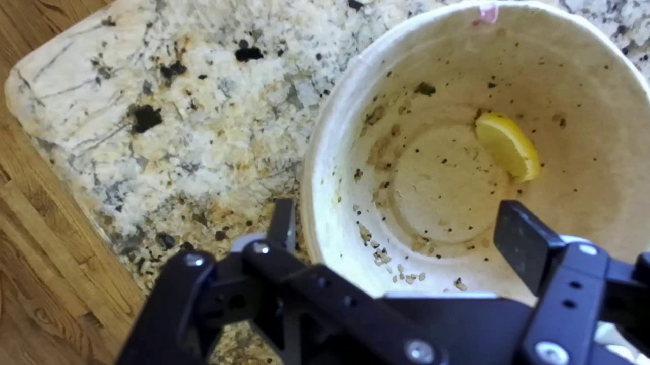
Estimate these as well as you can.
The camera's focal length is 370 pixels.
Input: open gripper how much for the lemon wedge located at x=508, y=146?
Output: 2.5 cm.
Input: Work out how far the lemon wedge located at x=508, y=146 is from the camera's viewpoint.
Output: 24.2 cm.
